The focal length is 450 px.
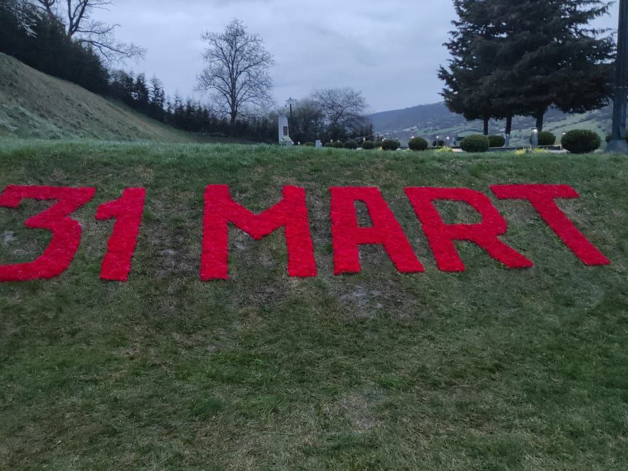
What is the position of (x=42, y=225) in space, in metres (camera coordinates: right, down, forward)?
(-5.48, -0.21, 8.80)

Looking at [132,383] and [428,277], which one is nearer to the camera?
[132,383]

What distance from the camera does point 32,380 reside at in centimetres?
561

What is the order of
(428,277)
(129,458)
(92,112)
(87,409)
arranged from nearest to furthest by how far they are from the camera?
(129,458)
(87,409)
(428,277)
(92,112)

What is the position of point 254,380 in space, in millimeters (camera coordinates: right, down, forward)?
(-779, 1891, 5848)

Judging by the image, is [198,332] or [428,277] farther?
[428,277]

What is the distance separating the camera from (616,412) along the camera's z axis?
518 centimetres

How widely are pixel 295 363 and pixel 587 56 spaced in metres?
31.6

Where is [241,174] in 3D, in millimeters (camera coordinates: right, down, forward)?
(-1795, -1493, 11032)

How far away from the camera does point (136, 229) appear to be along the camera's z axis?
900 cm

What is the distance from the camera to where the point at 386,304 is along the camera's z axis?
25.6 feet

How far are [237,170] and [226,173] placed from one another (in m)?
0.30

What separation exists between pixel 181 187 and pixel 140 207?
113cm

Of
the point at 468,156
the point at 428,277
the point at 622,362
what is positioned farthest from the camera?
the point at 468,156

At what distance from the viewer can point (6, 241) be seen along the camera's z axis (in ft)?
27.5

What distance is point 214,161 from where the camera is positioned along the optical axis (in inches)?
451

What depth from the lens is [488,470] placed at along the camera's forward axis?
14.0 ft

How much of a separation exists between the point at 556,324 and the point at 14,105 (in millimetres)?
25419

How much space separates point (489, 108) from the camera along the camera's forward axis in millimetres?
32676

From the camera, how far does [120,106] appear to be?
38.9 meters

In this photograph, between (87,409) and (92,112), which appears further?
(92,112)

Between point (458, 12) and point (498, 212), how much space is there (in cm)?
3108

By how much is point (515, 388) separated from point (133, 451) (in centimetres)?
453
